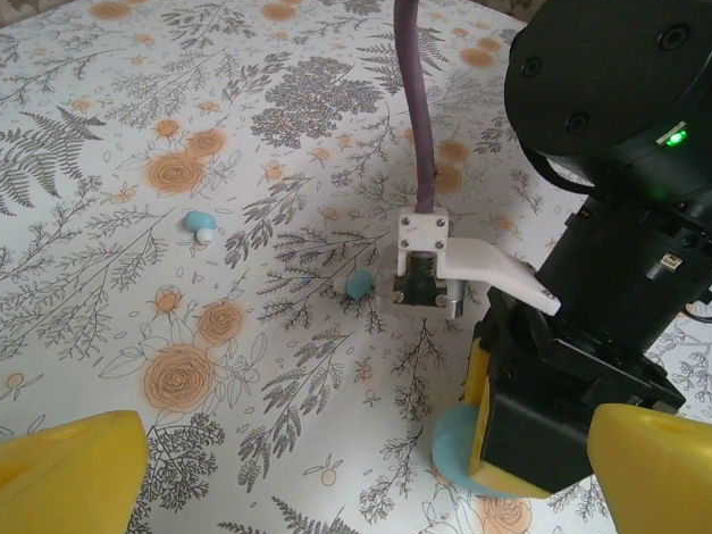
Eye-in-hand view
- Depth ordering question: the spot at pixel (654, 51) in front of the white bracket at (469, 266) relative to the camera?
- yes
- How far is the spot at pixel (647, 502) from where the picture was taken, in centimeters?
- 7.7 cm
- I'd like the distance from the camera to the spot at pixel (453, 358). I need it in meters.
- 0.289 m
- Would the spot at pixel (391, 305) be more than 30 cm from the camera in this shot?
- no
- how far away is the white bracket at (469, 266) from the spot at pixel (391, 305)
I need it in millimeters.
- 38 mm
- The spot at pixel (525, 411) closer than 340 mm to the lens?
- yes
